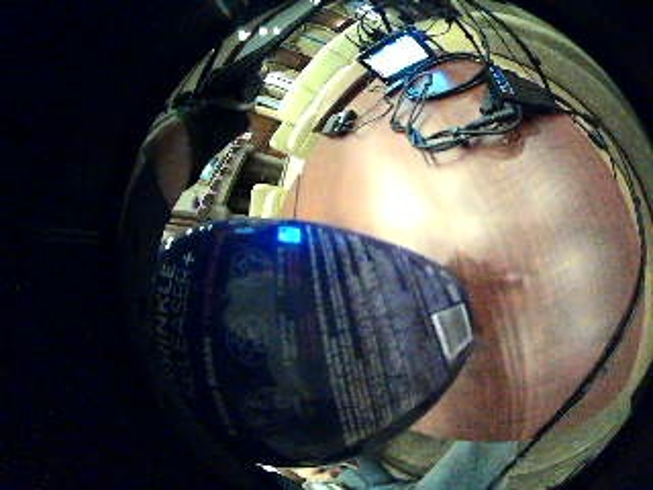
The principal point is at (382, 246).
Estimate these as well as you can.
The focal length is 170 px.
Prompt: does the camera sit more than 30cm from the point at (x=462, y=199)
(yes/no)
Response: No

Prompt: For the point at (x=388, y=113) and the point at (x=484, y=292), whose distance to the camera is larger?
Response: point at (x=388, y=113)

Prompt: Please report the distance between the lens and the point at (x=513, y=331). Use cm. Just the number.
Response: 11.0

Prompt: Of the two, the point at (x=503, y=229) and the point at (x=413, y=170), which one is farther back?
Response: point at (x=413, y=170)

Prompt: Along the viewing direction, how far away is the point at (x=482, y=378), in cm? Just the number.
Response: 12.4

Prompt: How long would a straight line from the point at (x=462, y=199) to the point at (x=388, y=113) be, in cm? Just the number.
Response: 23.7

